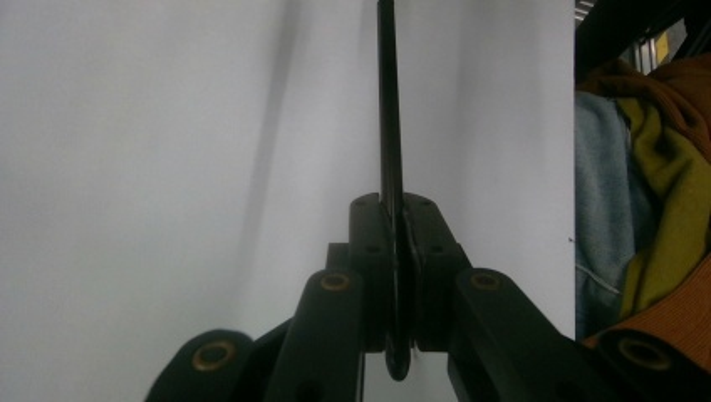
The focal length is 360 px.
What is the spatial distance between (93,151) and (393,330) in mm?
138

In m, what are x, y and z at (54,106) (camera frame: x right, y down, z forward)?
(-0.121, -0.038, 0.145)

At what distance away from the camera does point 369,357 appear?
14.2 cm

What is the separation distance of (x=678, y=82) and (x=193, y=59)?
37.7 centimetres

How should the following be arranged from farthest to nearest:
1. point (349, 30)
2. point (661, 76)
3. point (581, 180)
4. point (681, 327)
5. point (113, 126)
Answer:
point (661, 76)
point (581, 180)
point (681, 327)
point (349, 30)
point (113, 126)

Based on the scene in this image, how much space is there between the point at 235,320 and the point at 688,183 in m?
0.269

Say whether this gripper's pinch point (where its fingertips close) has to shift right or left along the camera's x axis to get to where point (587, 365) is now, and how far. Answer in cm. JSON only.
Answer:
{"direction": "right", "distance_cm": 2.2}

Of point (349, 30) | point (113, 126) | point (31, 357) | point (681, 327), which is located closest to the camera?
point (31, 357)

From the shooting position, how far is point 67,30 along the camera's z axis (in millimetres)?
154

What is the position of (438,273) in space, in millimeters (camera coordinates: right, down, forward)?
(17, 15, 74)

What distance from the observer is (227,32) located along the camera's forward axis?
0.170 metres

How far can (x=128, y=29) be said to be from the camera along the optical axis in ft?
0.526

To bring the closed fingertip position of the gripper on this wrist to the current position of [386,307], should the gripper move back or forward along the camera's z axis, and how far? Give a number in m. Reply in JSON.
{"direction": "back", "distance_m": 0.035}

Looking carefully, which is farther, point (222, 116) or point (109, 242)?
point (222, 116)

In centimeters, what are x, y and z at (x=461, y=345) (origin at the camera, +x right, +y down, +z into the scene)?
(2.1, 2.8, 7.0)

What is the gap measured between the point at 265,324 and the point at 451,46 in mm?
167

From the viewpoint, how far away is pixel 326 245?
153 millimetres

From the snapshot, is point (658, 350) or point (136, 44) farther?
point (136, 44)

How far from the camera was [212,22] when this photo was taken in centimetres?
17.0

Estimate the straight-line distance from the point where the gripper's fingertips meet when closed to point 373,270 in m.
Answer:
0.038

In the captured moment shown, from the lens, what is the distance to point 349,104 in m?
0.173

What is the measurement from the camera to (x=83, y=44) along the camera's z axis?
6.08 inches

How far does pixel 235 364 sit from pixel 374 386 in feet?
0.337

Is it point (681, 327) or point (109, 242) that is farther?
point (681, 327)

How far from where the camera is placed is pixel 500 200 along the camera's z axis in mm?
176

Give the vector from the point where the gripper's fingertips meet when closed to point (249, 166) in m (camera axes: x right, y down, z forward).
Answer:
(-0.056, -0.021, 0.043)

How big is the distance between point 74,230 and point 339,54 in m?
0.136
